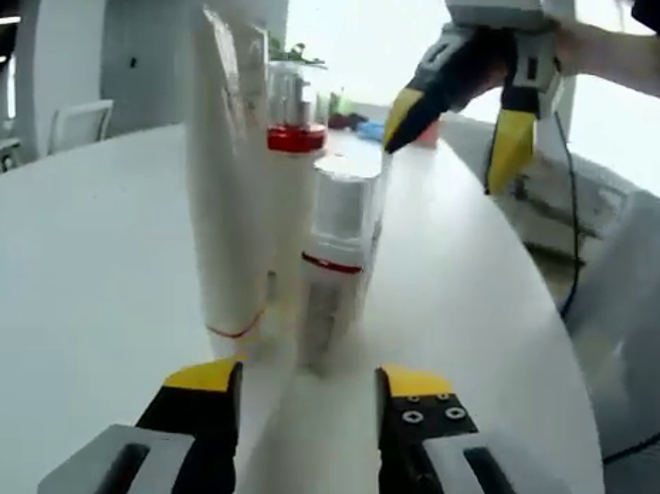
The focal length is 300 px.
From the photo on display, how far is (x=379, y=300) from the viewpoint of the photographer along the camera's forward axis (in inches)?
9.78

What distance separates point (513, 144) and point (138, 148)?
854 millimetres

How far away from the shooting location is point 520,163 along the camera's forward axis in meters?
0.170

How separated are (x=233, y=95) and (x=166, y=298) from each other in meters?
0.175

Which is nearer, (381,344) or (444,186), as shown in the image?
(381,344)

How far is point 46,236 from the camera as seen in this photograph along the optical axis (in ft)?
0.803

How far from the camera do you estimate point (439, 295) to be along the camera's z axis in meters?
0.262

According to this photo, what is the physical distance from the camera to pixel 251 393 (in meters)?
0.154

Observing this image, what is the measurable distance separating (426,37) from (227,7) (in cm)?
241.4

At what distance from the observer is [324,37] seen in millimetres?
1976

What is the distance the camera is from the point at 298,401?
156 mm

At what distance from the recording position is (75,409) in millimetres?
107

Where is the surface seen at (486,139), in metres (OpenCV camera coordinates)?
(1.215, -0.793, 1.982)

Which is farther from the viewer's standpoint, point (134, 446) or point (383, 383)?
point (383, 383)

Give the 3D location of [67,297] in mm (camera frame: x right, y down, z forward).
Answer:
(-218, 47, 179)

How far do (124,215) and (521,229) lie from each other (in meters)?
2.481

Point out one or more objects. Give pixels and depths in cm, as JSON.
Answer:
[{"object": "red-collared bottle", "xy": [294, 155], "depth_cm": 15.2}, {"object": "tube", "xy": [229, 176], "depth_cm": 10.9}, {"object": "small spray bottle", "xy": [335, 264], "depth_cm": 13.2}]

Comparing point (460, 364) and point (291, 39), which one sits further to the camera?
point (291, 39)
